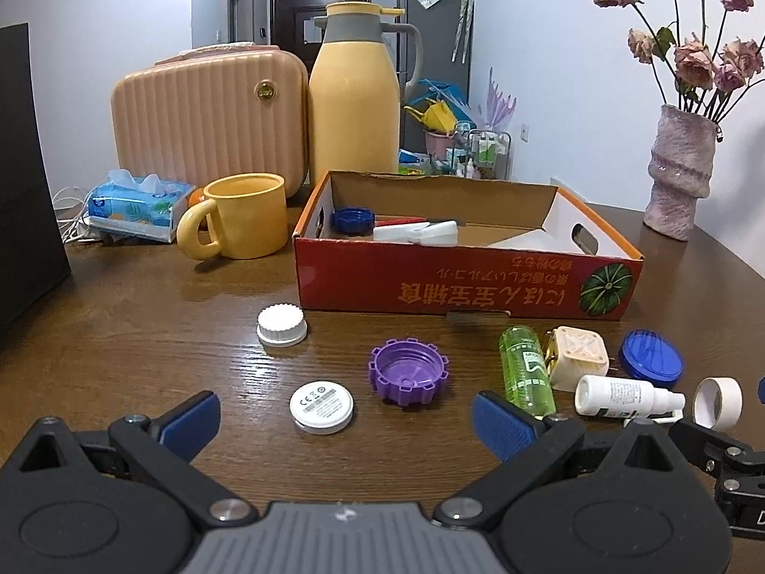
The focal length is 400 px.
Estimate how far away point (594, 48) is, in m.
1.00
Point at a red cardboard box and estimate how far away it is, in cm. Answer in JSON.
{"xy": [556, 260], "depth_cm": 30.3}
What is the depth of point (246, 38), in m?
3.38
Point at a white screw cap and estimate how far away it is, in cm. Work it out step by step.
Location: (282, 327)
Edge pixels: (257, 325), (307, 325)
Size in pixels = 307 − 257 = 50 px
Physical size ≈ 4.0 cm
Distance = focal length × physical size ÷ size in pixels = 400 × 4.0 ÷ 50 = 32.0 cm
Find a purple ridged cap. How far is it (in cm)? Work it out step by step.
Location: (408, 373)
Edge pixels: (369, 375), (446, 369)
Size in pixels = √((446 − 369)² + (375 − 369)²) = 77 px
Physical size ≈ 5.2 cm
Distance = focal length × physical size ÷ size in pixels = 400 × 5.2 ÷ 77 = 27.0 cm
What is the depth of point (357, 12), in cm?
44.9
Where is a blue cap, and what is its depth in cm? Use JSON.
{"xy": [647, 356], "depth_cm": 26.8}
